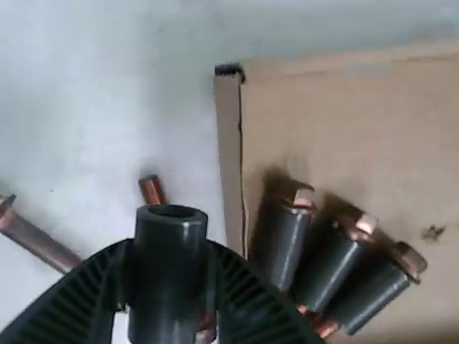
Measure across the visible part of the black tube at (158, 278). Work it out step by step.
Physical size ≈ 1.9 cm
Edge pixels: (130, 277), (201, 282)
Size in pixels = sqrt((201 - 130)^2 + (282 - 277)^2) = 71 px
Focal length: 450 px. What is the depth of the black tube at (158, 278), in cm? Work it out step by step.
Distance = focal length * physical size / size in pixels = 450 * 1.9 / 71 = 12.0 cm
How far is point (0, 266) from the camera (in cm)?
18.0
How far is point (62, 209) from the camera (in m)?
0.178
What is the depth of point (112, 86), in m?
0.169
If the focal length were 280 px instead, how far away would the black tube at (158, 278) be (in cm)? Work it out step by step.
Distance = focal length * physical size / size in pixels = 280 * 1.9 / 71 = 7.5 cm
